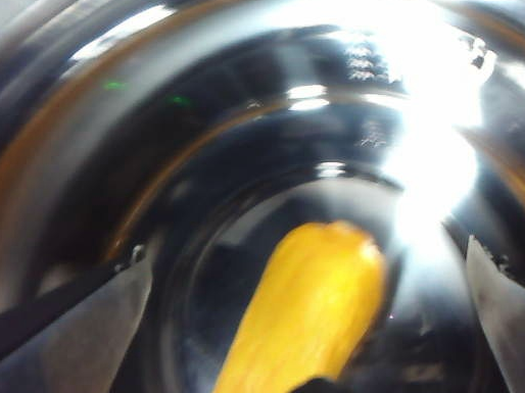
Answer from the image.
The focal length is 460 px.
> What depth would a depth sensor at the camera report for the corn (metres)?
The depth is 0.152 m.
> What horizontal-and-vertical displacement aligns the gripper with the corn (metres)?
Slide 0.002 m to the left and 0.029 m down.
